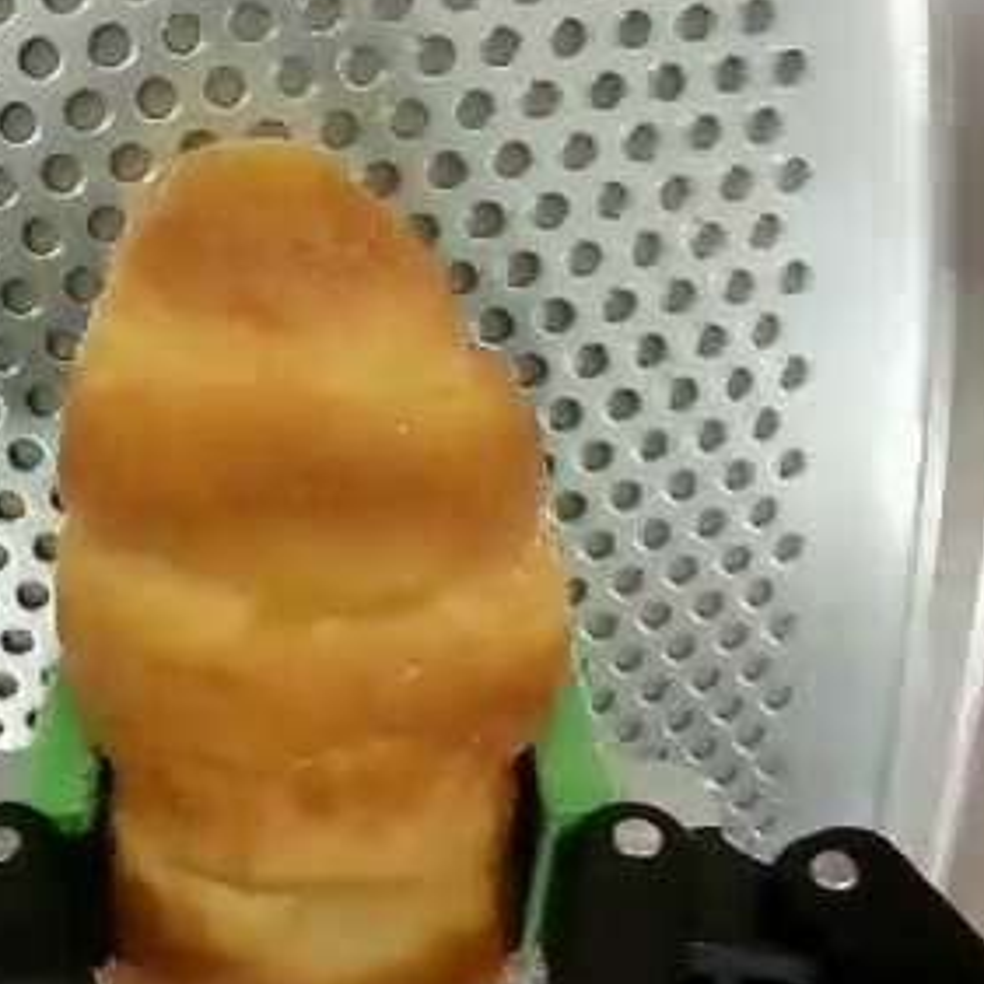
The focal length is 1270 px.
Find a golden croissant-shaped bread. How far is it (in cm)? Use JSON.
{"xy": [316, 611], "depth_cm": 10.4}
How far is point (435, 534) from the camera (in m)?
0.106
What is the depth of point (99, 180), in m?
0.147
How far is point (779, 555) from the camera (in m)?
0.175
